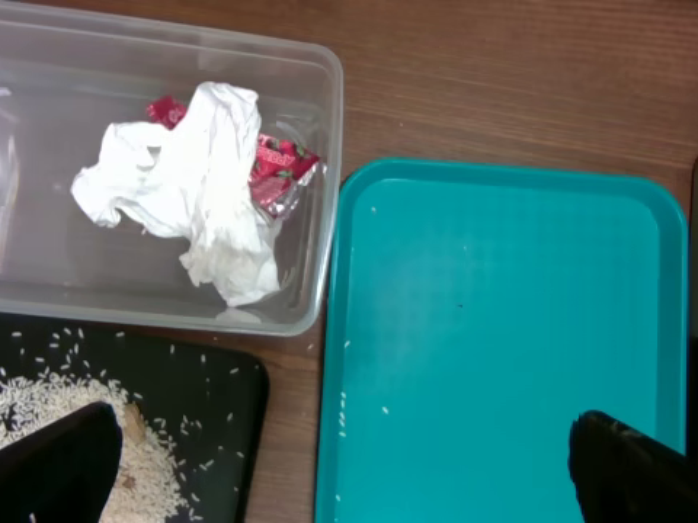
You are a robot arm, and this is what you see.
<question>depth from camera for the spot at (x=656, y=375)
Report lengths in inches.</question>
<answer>approx. 16.0in</answer>
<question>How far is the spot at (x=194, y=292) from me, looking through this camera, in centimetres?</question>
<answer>approx. 38.1cm</answer>
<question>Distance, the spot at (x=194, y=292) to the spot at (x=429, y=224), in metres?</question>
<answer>approx. 0.202m</answer>
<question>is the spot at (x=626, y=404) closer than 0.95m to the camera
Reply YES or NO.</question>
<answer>YES</answer>
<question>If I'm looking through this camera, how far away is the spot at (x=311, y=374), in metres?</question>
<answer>approx. 0.387m</answer>
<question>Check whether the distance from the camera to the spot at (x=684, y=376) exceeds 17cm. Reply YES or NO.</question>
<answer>YES</answer>
